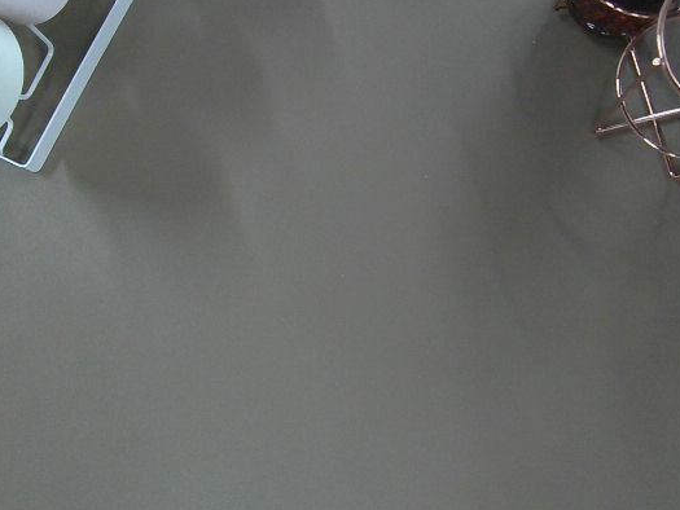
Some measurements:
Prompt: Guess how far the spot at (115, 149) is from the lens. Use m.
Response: Maybe 0.424m.

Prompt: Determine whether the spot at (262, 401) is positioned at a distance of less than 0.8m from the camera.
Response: Yes.

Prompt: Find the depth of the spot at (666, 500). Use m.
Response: Close to 0.359m.

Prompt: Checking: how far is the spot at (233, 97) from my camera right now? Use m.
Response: Approximately 0.418m.

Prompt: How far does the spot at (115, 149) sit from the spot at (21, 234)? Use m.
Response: Roughly 0.087m in a straight line.

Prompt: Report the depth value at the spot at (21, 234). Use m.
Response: It's 0.424m away.

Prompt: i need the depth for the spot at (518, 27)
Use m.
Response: I'd say 0.402m.

